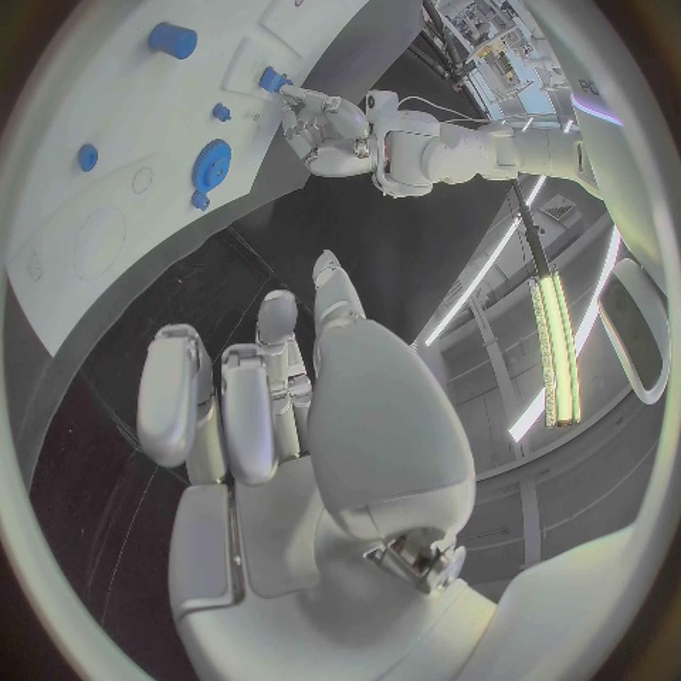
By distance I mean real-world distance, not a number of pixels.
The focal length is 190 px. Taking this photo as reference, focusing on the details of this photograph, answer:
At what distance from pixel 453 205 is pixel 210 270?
1441 millimetres

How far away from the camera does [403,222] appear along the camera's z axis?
103.9cm

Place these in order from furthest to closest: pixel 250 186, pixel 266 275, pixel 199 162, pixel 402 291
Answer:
pixel 402 291 > pixel 266 275 > pixel 250 186 > pixel 199 162

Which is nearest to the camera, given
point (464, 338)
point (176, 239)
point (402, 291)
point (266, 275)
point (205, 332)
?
point (176, 239)

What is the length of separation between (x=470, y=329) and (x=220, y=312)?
3.406m

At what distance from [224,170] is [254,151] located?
9.7 cm

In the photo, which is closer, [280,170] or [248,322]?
[280,170]

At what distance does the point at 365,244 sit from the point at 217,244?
2.597ft

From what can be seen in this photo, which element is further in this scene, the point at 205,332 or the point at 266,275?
the point at 266,275

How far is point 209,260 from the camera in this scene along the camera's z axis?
66.1cm

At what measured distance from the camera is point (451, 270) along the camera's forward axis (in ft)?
3.955

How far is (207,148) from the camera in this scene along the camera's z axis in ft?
0.498

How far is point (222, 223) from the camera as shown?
1.060ft

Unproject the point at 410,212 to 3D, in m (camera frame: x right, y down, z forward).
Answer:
(0.466, -0.626, 1.019)

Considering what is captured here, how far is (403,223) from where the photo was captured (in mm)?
1044

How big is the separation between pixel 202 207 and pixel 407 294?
1256 mm

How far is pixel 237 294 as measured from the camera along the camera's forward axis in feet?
2.503

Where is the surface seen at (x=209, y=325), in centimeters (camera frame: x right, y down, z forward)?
(-49.3, -4.5, 66.0)

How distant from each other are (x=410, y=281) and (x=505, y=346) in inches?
84.67

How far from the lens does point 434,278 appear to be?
122.0cm

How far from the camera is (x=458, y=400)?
8.453 feet

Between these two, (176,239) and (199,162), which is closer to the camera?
(199,162)

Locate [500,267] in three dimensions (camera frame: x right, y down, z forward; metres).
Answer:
(2.985, -1.047, 2.594)
